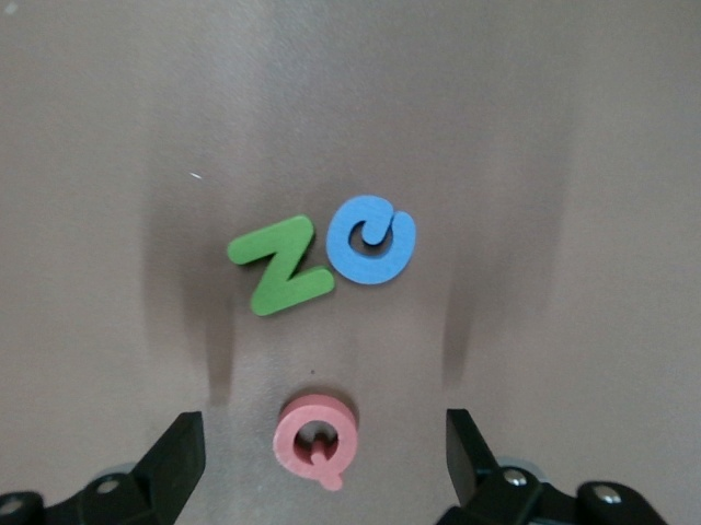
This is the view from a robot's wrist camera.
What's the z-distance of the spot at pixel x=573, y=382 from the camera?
From the lens, the spot at pixel x=573, y=382 is about 17.7cm away.
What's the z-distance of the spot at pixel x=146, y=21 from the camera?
From the lens, the spot at pixel x=146, y=21 is about 14.1cm away.
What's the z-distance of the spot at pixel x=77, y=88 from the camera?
From the lens, the spot at pixel x=77, y=88 is about 14.4cm away.
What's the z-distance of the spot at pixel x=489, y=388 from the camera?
From the lens, the spot at pixel x=489, y=388 is about 17.5cm away.
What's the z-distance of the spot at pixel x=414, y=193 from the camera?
From the lens, the spot at pixel x=414, y=193 is about 15.8cm away.
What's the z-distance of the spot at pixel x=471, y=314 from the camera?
From the lens, the spot at pixel x=471, y=314 is about 16.8cm away.
